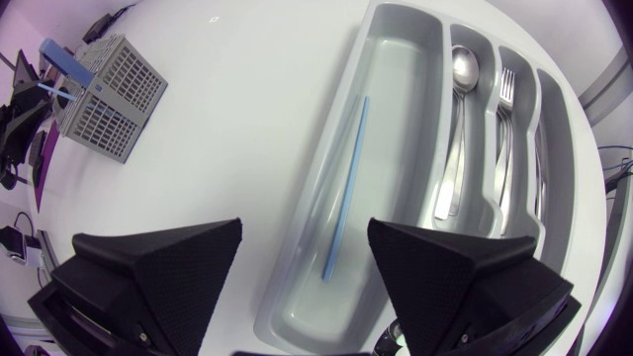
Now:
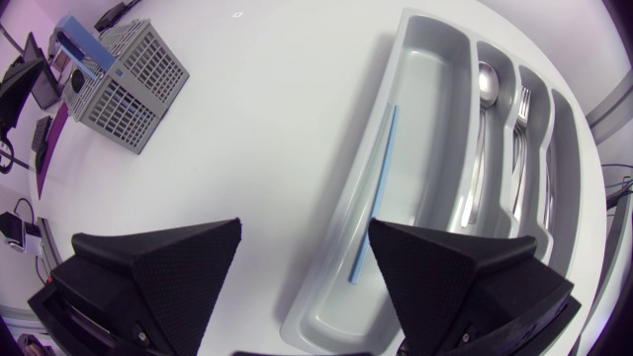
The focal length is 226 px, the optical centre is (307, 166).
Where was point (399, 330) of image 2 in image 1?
[374, 329]
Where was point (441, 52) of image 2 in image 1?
[415, 39]
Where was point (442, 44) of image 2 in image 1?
[415, 30]
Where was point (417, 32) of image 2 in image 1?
[387, 20]
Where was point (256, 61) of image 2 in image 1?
[229, 64]
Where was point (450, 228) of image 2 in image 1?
[424, 220]
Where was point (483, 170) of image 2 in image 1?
[463, 158]
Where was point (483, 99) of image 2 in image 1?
[461, 84]
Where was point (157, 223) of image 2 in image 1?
[143, 228]
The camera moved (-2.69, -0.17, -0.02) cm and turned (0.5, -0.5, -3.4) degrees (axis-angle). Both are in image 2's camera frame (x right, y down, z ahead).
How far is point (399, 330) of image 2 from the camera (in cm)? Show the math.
In image 1: (374, 329)
Lens distortion: too large to triangulate
Depth ~ 12.3 cm
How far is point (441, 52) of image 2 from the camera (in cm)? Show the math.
In image 1: (415, 39)
Lens distortion: too large to triangulate
Depth ~ 21.9 cm
